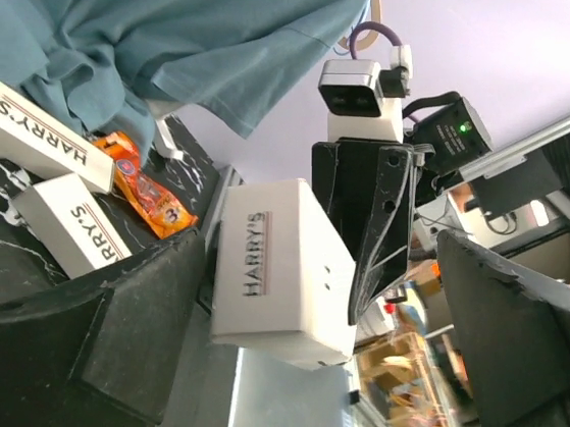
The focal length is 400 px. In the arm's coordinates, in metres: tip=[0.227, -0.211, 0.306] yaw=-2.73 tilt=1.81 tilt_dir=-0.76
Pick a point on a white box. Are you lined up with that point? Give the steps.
White box: pixel (64, 217)
Going straight down, the gripper lands at: (312, 243)
Offset right in the image ≈ -0.045 m
Offset up in the image ≈ 0.209 m
Image right, in the arm's axes = (cos(yaw), sin(yaw)) = (cos(-2.73), sin(-2.73)) = (-0.916, -0.400)
Image up, in the arm's axes = (-sin(yaw), cos(yaw)) = (0.400, -0.916)
Move = offset right × image right + offset up × image up = -0.045 × (-0.916, -0.400) + 0.209 × (0.400, -0.916) = (0.125, -0.173) m
Target = tip + move = (0.227, -0.211) + (0.125, -0.173) = (0.352, -0.384) m
Length of the move = √(0.125² + (-0.173)²) = 0.213 m
Lined up (within 0.02 m)? 0.213 ≥ 0.02, so no
